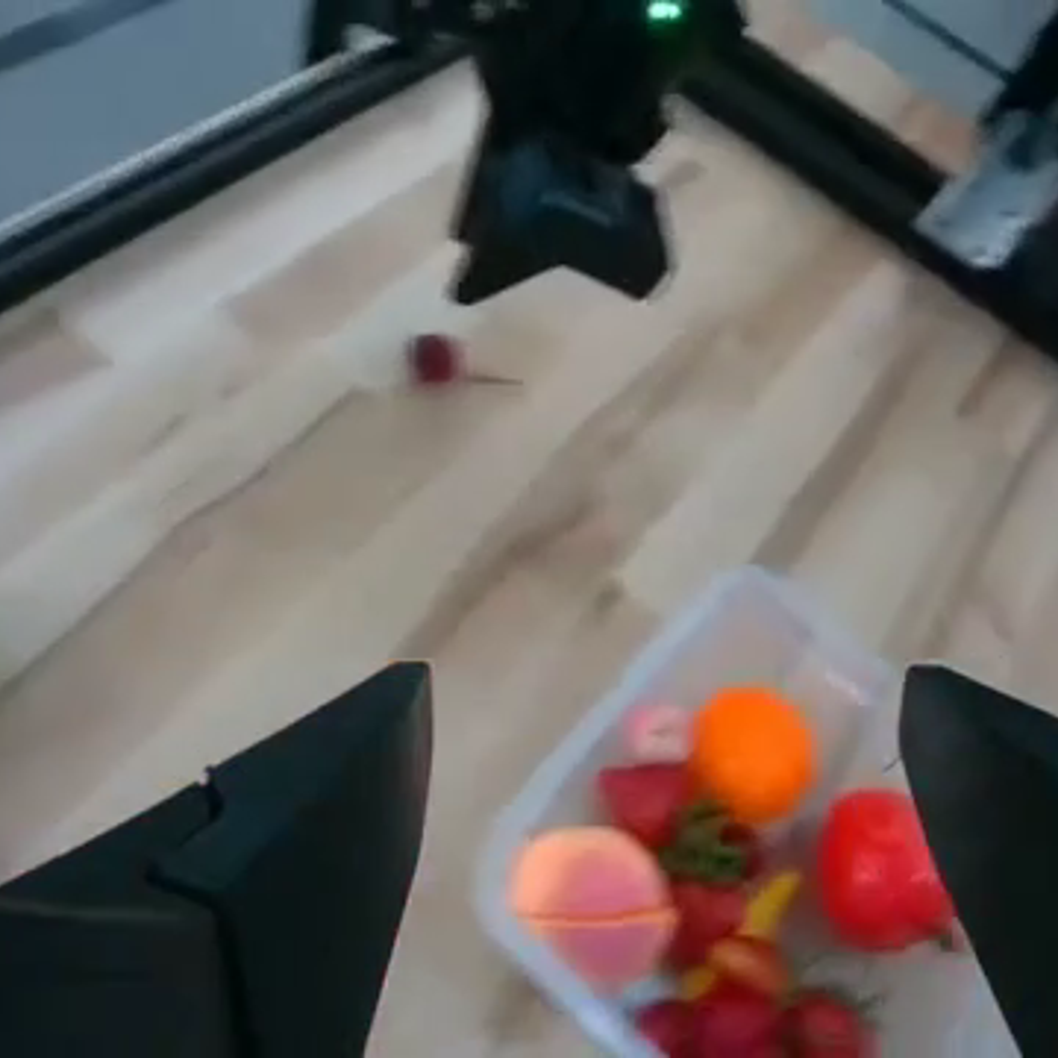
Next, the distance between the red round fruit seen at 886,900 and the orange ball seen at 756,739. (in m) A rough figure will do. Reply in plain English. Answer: Straight-line distance, the red round fruit seen at 886,900 to the orange ball seen at 756,739: 0.07 m.
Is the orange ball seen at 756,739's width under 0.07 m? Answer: yep
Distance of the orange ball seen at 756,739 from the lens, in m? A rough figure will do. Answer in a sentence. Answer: The z-distance from the camera to the orange ball seen at 756,739 is 0.36 m.
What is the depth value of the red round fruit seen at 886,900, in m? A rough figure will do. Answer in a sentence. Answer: Along the camera's viewing axis, the red round fruit seen at 886,900 is 0.33 m out.
